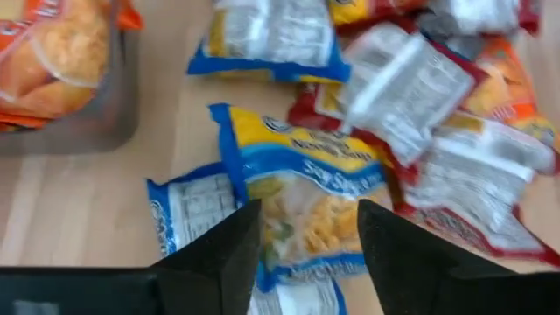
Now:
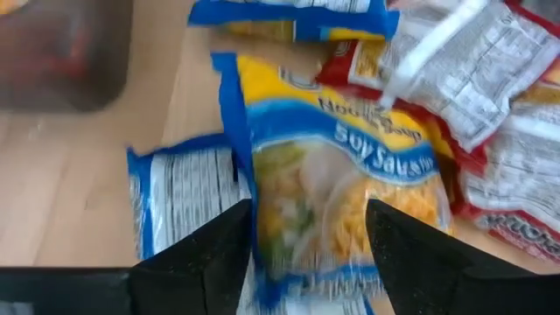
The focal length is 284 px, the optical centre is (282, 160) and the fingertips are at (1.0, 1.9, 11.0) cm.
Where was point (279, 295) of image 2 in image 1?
[272, 281]
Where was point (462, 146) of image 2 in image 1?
[400, 163]
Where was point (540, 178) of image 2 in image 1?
[453, 183]
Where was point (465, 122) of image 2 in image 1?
[401, 147]
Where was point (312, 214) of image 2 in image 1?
[291, 227]
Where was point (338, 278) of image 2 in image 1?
[311, 268]
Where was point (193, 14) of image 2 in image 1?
[191, 67]
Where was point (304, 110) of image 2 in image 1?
[281, 151]
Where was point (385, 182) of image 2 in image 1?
[342, 197]
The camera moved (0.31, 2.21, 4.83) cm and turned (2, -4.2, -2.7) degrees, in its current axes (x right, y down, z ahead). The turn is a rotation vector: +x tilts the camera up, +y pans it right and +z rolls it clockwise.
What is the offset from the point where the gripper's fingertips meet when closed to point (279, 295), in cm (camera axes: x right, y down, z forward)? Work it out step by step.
Match in image 1: (272, 281)
Lens distortion: small
With the camera's turn undone = (272, 281) rotated by (-2, 4.2, 2.7) degrees = (287, 293)
Disparity in x = 287 − 279 = 8 px, too small to triangulate
Depth ≈ 9.0 cm
Right of the camera = (x − centre x) × depth ÷ focal length = (279 − 282) × 9.0 ÷ 284 = -0.1 cm
Down from the camera = (y − centre y) × depth ÷ focal length = (295 − 160) × 9.0 ÷ 284 = 4.3 cm
From the fingertips = (right, down, depth) − fingertips = (-0.1, 4.3, 9.0) − (1.0, 1.9, 11.0) = (-1.1, 2.4, -2.0) cm
Between the fingers? maybe
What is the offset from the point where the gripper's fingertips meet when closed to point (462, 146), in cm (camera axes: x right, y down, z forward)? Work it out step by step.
Match in image 1: (400, 163)
Lens distortion: small
With the camera's turn undone = (400, 163) rotated by (-2, 4.2, 2.7) degrees = (425, 179)
Disparity in x = 425 − 462 = -37 px
Pixels from centre = 425 − 282 = 143 px
Depth = (focal length × move right − pixels from centre × move ahead) ÷ disparity = (284 × 0.31 − 143 × 4.83) ÷ (-37) = (88.04 − 690.69) ÷ (-37) = -602.65 ÷ (-37) = 16.3 cm
Right of the camera = (x − centre x) × depth ÷ focal length = (462 − 282) × 16.3 ÷ 284 = 10.3 cm
Down from the camera = (y − centre y) × depth ÷ focal length = (146 − 160) × 16.3 ÷ 284 = -0.8 cm
From the fingertips = (right, down, depth) − fingertips = (10.3, -0.8, 16.3) − (1.0, 1.9, 11.0) = (9.3, -2.7, 5.3) cm
Between the fingers? no
